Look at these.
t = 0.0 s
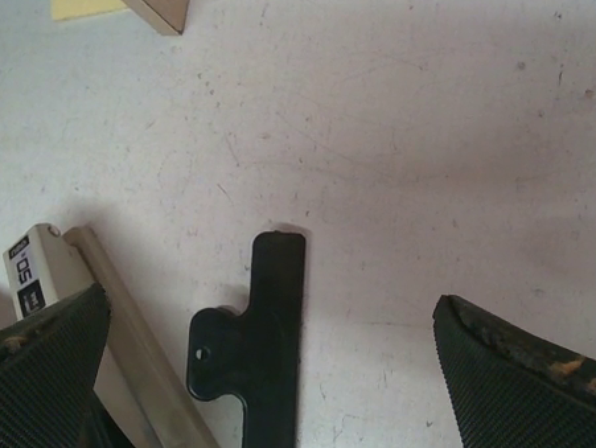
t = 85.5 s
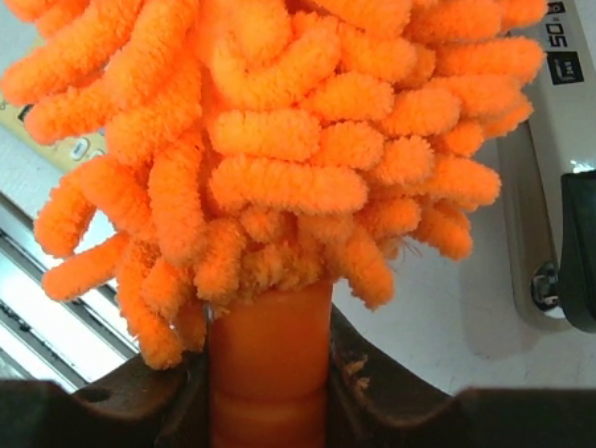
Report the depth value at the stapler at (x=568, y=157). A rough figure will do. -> about 219 millimeters
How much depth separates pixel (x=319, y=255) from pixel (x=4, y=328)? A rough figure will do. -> about 183 millimeters
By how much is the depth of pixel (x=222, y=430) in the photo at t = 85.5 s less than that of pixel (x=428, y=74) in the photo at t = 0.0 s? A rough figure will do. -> 116 millimeters
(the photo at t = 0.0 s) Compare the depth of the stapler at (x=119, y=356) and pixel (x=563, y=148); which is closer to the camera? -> pixel (x=563, y=148)
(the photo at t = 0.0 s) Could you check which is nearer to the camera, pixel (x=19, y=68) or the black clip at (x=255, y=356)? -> the black clip at (x=255, y=356)
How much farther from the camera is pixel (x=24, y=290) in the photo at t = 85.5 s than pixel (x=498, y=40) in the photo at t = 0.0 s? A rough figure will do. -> 66 millimeters
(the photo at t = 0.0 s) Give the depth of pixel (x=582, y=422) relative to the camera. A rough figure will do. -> about 73 millimeters
